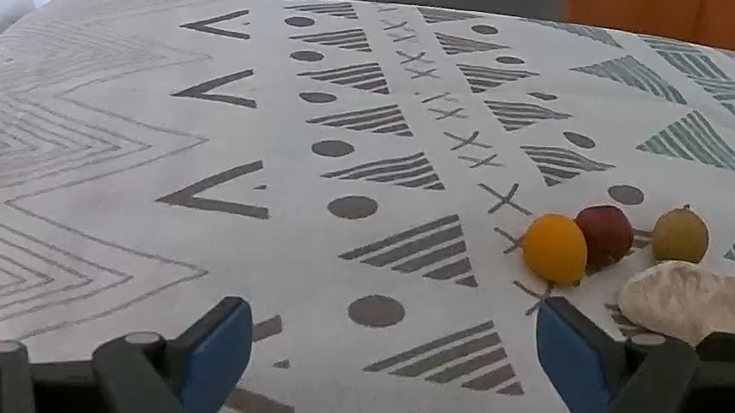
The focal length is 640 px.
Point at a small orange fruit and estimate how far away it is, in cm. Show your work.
Location: (554, 244)
Opposite edges: (555, 214), (555, 283)
Size in the image = 283 - 214 = 69 px
Actual size: about 2.5 cm
Distance from the camera = focal length * actual size / size in the image = 640 * 2.5 / 69 = 23.2 cm
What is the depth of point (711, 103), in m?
0.382
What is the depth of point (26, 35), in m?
0.334
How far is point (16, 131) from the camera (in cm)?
25.2
